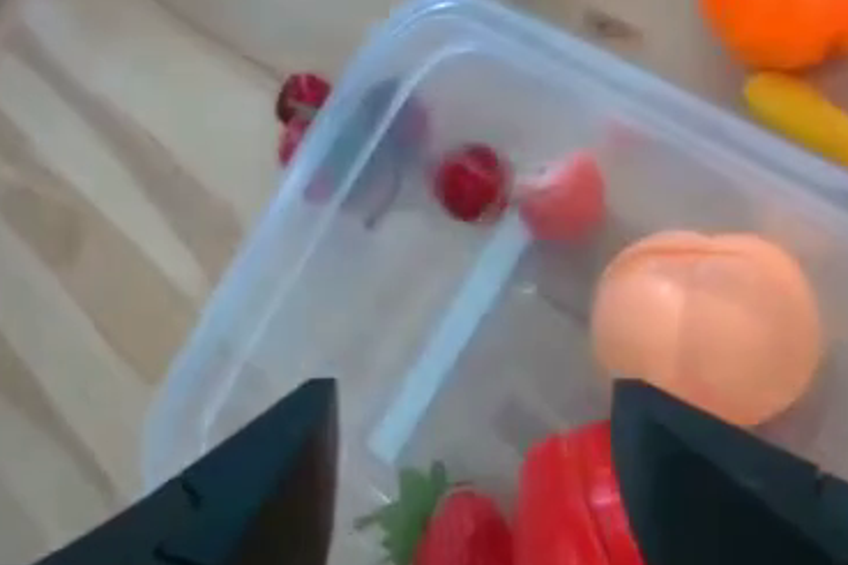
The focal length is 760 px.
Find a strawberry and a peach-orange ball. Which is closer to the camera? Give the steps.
Strawberry: at (462, 543), depth ≈ 21.1 cm
Peach-orange ball: at (703, 321), depth ≈ 17.1 cm
Depths: 17.1 < 21.1
Answer: peach-orange ball
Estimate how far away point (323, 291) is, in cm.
28.5
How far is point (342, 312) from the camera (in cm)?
27.9
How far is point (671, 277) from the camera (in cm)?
17.6
